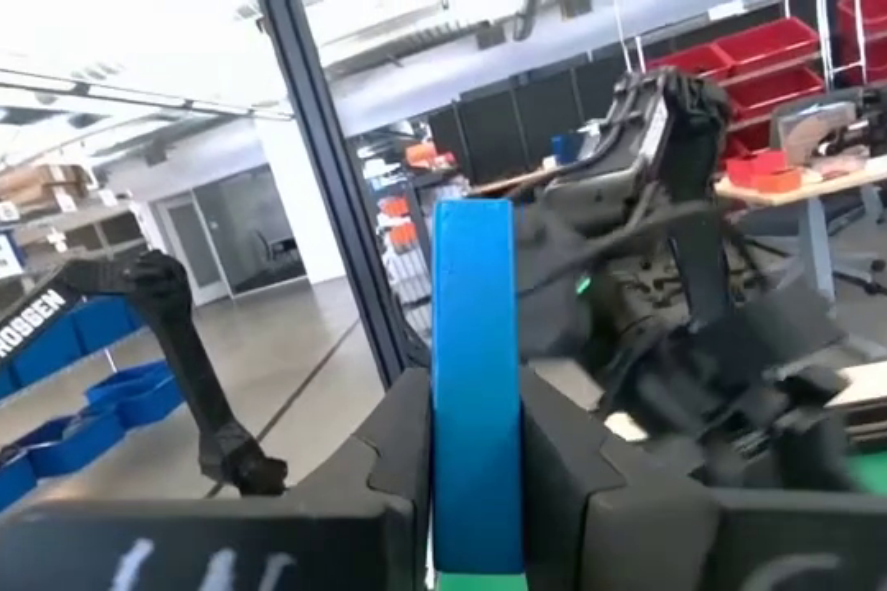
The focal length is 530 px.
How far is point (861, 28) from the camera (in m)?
3.174
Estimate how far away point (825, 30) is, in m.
3.244
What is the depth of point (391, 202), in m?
2.501
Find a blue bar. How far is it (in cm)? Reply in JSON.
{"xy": [472, 386], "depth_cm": 8.5}
